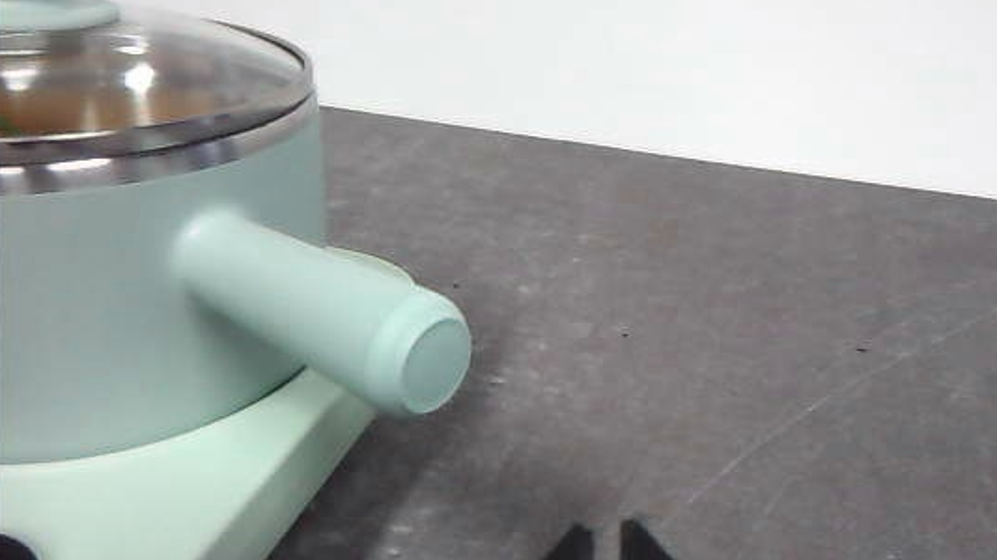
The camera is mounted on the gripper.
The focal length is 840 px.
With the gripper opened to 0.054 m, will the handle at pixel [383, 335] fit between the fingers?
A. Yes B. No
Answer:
A. Yes
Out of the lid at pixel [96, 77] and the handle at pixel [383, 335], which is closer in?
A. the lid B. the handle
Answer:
B. the handle
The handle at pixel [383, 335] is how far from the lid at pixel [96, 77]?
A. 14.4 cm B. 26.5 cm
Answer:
A. 14.4 cm
